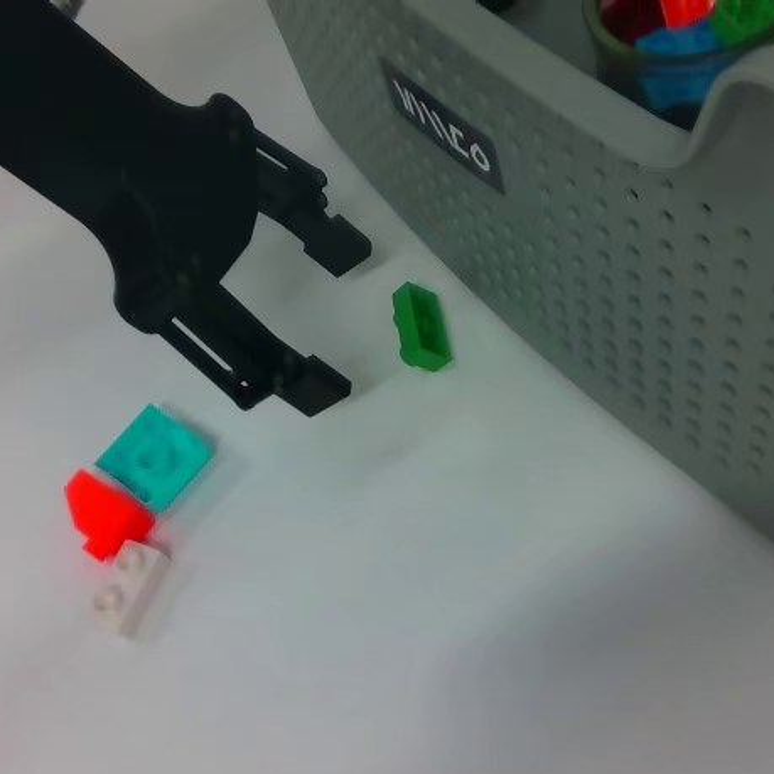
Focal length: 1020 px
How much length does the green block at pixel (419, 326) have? 3.4 cm
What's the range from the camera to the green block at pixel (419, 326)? 37.0 cm
